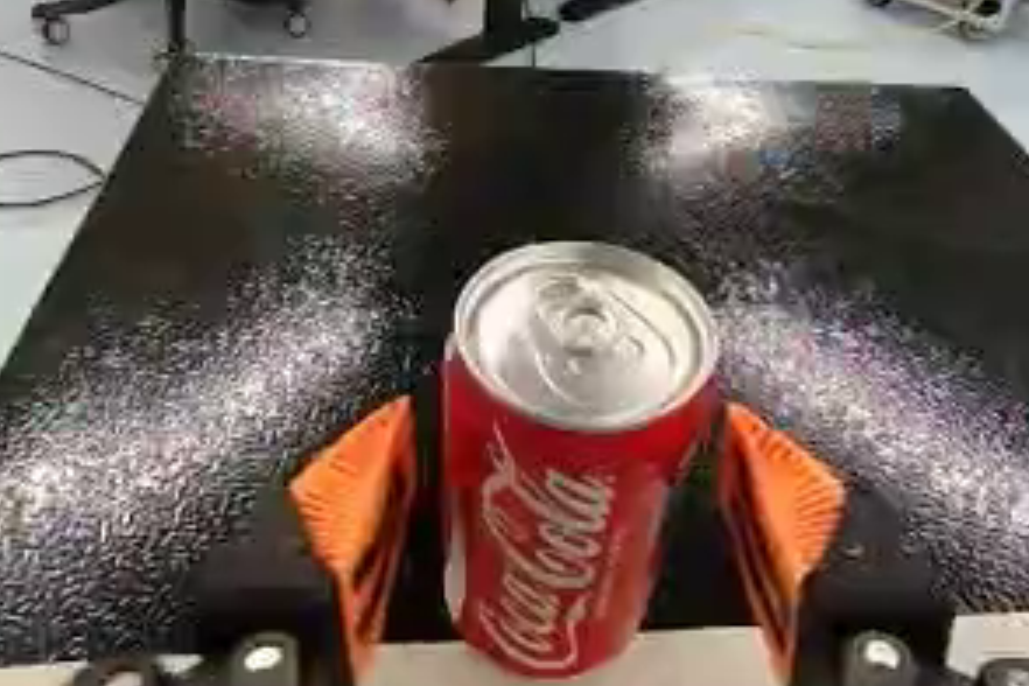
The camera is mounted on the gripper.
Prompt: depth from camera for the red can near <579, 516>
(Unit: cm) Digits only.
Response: 16.8

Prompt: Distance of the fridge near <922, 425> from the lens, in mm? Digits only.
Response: 302

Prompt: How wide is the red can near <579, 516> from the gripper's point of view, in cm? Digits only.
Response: 5.2

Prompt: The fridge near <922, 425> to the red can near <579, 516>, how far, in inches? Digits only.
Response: 7.2

